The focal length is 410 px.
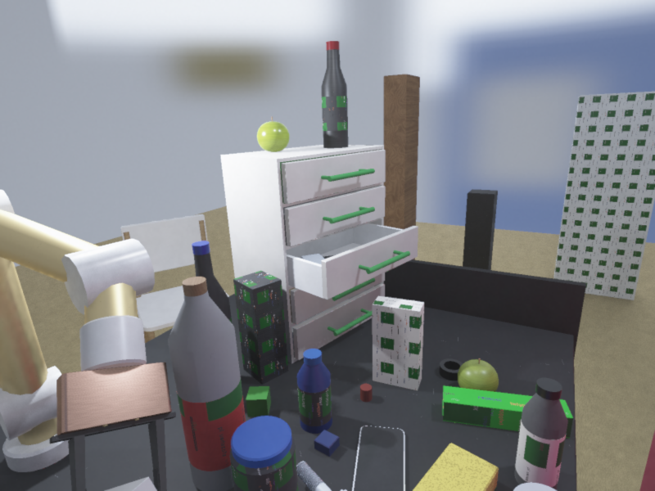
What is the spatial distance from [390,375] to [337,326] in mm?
200

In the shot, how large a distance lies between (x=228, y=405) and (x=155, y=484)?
0.397 ft

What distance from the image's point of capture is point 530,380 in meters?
0.799

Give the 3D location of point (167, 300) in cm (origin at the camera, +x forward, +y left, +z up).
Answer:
(211.6, 83.2, -28.7)

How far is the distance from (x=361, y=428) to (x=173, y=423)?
1.096ft

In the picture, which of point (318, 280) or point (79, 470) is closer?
point (79, 470)

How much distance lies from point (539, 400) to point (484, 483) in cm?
13.1

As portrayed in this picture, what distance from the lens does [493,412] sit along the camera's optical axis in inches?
26.58

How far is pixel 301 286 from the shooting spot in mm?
816

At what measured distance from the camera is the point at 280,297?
80.6cm

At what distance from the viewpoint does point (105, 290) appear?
51.1 cm

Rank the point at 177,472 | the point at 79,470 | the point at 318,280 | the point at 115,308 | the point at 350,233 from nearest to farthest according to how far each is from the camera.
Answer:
the point at 79,470, the point at 115,308, the point at 177,472, the point at 318,280, the point at 350,233

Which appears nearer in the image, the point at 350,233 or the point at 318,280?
the point at 318,280

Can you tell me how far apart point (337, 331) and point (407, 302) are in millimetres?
209

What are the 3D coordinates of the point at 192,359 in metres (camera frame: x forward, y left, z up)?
(0.519, 0.172, -0.146)

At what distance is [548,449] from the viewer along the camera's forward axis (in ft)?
1.760

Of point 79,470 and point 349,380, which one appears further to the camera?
point 349,380

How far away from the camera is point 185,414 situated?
0.554 meters

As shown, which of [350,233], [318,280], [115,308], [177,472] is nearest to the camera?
[115,308]

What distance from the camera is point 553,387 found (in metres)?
0.532

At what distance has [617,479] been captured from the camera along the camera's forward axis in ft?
5.005

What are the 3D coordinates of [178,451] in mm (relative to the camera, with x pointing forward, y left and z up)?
(662, 242, -335)

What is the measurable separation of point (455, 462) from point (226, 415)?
0.327 metres
